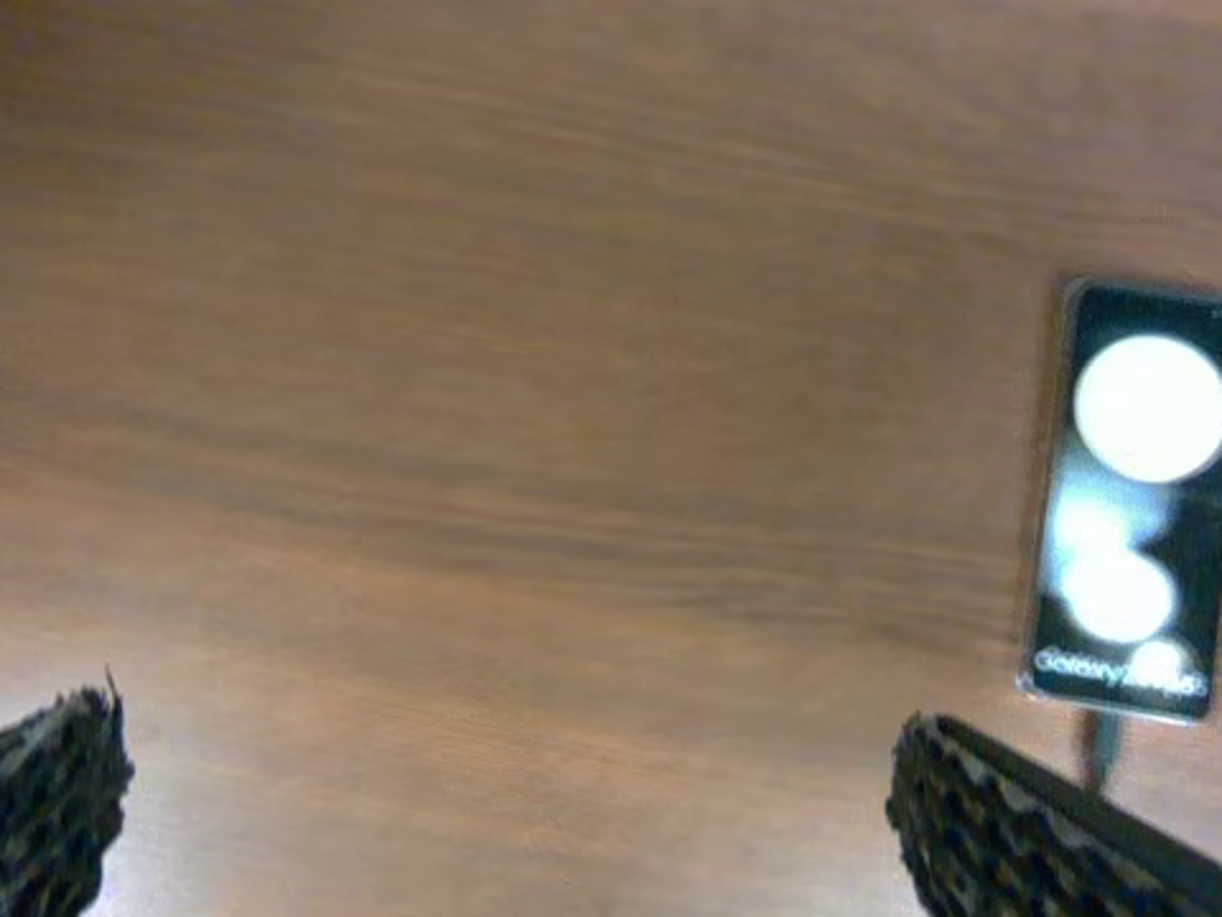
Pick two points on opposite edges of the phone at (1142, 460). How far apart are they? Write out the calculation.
True size ~ 17.0 cm
Endpoints: (1112, 710), (1163, 288)
Size in the image = sqrt((1163 - 1112)**2 + (710 - 288)**2) = 425 px
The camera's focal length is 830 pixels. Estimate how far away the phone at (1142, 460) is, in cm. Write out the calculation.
Distance from the camera = focal length * true size / size in the image = 830 * 17.0 / 425 = 33.2 cm
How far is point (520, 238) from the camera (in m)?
0.349
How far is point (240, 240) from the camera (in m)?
0.353
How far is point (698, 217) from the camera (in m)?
0.346
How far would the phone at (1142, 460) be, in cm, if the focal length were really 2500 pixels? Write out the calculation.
Distance from the camera = focal length * true size / size in the image = 2500 * 17.0 / 425 = 100.0 cm
